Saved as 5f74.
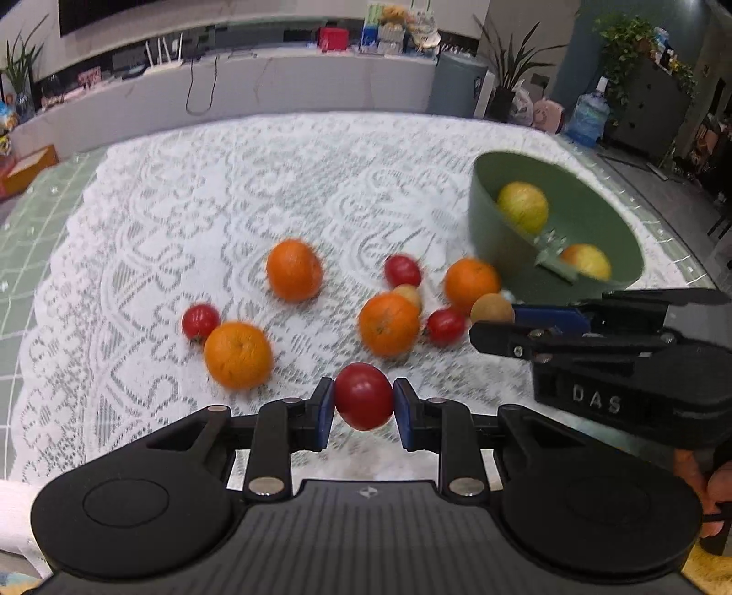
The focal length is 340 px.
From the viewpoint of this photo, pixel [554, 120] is 183.7cm away.
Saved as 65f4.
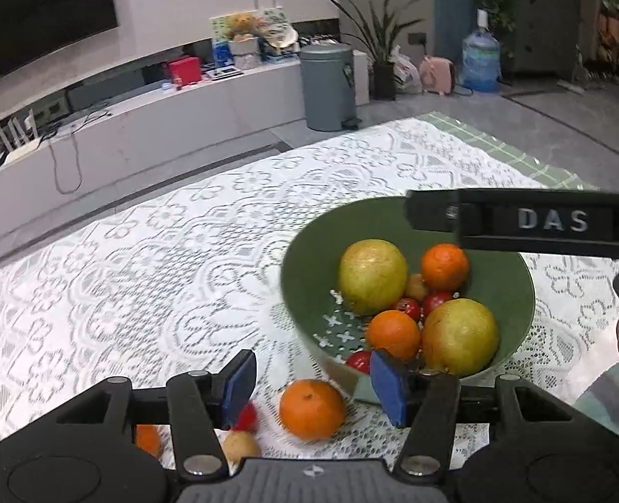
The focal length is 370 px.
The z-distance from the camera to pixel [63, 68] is 133.4cm.
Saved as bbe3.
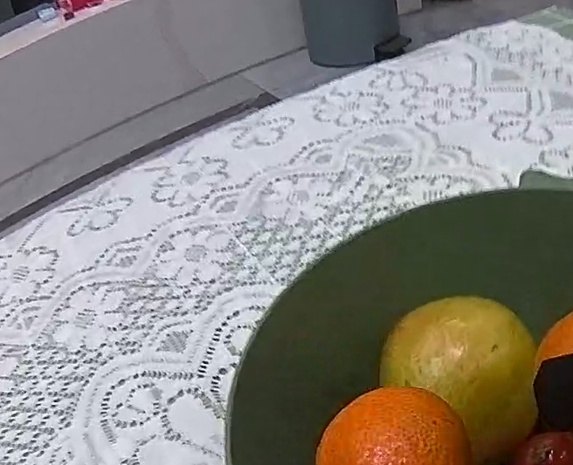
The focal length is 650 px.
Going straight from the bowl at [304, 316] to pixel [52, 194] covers 137.9cm.
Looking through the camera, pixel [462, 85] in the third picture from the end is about 139.1cm away.
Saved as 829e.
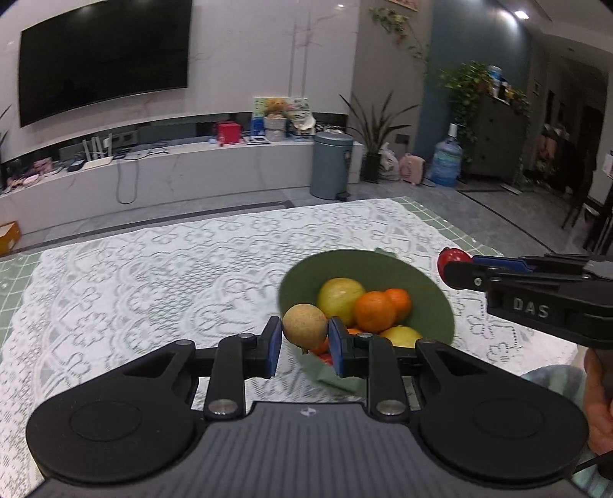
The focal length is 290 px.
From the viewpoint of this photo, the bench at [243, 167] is 170.4cm away.
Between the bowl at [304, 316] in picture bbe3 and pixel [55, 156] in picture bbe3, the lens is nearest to the bowl at [304, 316] in picture bbe3.
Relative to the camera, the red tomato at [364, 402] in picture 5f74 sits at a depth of 13.9cm.
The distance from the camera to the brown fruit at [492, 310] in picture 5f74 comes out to 18.7cm.
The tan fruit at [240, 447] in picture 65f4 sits 23.2cm from the camera.
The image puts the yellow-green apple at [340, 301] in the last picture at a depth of 33.5cm.
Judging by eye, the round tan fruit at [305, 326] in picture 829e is 14.4cm from the camera.
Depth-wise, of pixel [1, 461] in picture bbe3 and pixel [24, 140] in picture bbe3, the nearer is pixel [1, 461] in picture bbe3.
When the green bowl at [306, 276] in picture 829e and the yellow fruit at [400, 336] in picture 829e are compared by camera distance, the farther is the green bowl.
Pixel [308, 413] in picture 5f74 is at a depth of 11.1cm.
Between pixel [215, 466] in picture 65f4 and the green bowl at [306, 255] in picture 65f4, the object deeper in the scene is the green bowl at [306, 255] in picture 65f4.
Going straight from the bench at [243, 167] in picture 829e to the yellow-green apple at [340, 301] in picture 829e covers 156.2cm.
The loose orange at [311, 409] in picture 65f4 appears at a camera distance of 24.0cm.
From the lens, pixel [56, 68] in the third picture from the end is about 130.9cm away.
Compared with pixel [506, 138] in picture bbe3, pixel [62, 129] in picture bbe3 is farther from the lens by 116.0cm.
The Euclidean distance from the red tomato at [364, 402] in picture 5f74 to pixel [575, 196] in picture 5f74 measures 36.3cm.
